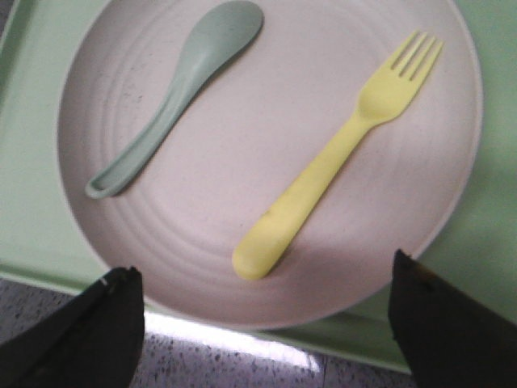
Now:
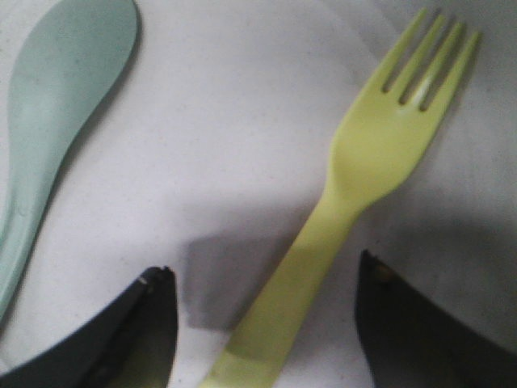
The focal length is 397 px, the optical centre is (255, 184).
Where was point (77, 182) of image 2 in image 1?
[206, 98]
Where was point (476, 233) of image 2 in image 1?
[432, 146]
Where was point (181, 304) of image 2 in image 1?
[252, 175]
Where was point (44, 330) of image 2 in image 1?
[162, 182]
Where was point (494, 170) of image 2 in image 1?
[445, 114]
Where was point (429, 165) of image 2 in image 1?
[411, 111]
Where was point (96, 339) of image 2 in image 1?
on the gripper
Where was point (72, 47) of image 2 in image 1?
[228, 23]
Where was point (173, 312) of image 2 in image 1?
on the gripper
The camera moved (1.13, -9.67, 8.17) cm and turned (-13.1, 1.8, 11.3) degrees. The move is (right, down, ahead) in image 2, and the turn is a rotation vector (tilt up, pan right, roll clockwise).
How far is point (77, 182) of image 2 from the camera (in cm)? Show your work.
Match in image 1: (206, 98)
Lens distortion: small
Without the rotation = (206, 98) rotated by (13.1, -1.8, -11.3) degrees = (162, 10)
Shift in y = 10 − 182 = -172 px
Pixels from centre = 10 − 184 = -174 px
Depth = (focal length × move down − pixels from centre × move ahead) / shift = (397 × (-9.67) − (-174) × 8.17) / (-172) = (-3838.99 − (-1421.58)) / (-172) = -2417.41 / (-172) = 14.1 cm
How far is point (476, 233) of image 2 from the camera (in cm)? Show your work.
Match in image 1: (432, 146)
Lens distortion: small
Without the rotation = (432, 146) rotated by (13.1, -1.8, -11.3) degrees = (407, 17)
Shift in y = 17 − 233 = -216 px
Pixels from centre = 17 − 184 = -167 px
Depth = (focal length × move down − pixels from centre × move ahead) / shift = (397 × (-9.67) − (-167) × 8.17) / (-216) = (-3838.99 − (-1364.39)) / (-216) = -2474.6 / (-216) = 11.5 cm
